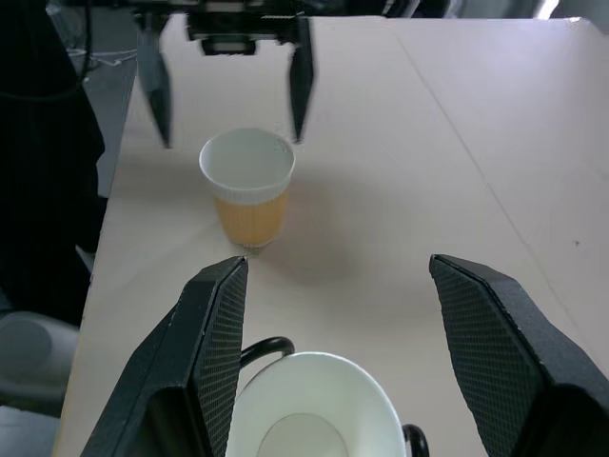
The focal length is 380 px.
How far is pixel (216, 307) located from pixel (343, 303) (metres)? Approximately 0.243 m.
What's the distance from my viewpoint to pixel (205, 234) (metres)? Approximately 0.338 m.
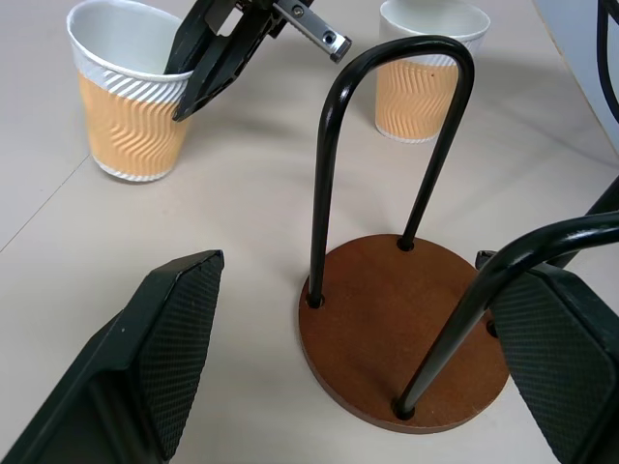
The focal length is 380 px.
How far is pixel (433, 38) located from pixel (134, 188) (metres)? Approximately 0.213 m.
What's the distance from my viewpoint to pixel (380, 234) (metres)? Approximately 0.231 m.
